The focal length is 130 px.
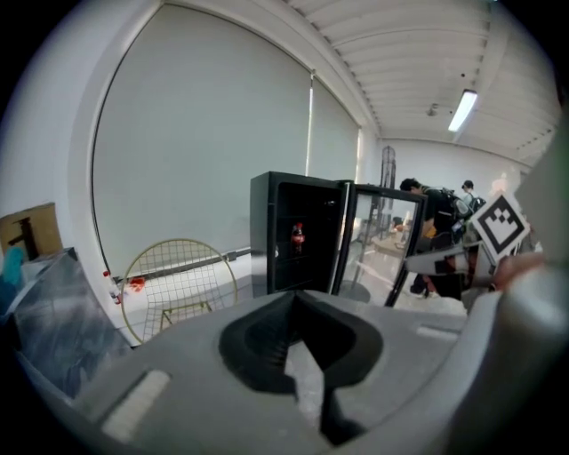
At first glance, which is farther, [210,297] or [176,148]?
[210,297]

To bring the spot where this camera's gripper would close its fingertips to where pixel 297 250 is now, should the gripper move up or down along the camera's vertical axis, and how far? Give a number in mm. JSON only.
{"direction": "down", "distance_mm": 80}

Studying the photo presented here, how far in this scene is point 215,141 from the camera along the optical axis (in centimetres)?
75.4

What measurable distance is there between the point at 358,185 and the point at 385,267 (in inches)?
18.40

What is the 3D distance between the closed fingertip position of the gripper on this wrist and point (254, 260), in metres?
0.681

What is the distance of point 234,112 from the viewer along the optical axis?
76.3cm

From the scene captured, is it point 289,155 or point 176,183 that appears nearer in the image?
point 176,183

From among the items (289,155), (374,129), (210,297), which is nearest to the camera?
(210,297)

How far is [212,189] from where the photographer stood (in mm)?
835

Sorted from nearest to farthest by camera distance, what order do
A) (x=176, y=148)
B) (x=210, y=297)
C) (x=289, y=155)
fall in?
(x=176, y=148) → (x=210, y=297) → (x=289, y=155)

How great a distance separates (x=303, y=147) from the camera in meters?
1.315

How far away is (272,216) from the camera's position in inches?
18.37

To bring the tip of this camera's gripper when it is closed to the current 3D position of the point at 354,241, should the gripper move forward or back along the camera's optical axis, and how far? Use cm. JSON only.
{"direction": "forward", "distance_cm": 51.3}

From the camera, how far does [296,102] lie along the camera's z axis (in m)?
1.097

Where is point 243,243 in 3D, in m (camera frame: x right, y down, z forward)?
(-0.394, 0.156, 1.103)

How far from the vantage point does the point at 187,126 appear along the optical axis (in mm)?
598

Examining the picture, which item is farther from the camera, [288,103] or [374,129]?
[374,129]

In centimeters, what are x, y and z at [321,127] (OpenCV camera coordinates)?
(39.6, -121.6, 144.8)

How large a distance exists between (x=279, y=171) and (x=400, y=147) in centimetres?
356.4

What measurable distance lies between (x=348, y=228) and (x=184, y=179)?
970mm

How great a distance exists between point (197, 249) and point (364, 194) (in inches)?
42.76

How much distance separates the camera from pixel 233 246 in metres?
1.043

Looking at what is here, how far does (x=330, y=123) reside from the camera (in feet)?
5.127

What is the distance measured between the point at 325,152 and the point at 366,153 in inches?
61.73

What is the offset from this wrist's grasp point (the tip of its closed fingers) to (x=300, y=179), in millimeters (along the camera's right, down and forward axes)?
(31, -223, 375)

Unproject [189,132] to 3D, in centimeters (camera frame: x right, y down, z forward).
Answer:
(-61.7, -57.0, 62.3)

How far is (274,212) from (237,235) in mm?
702
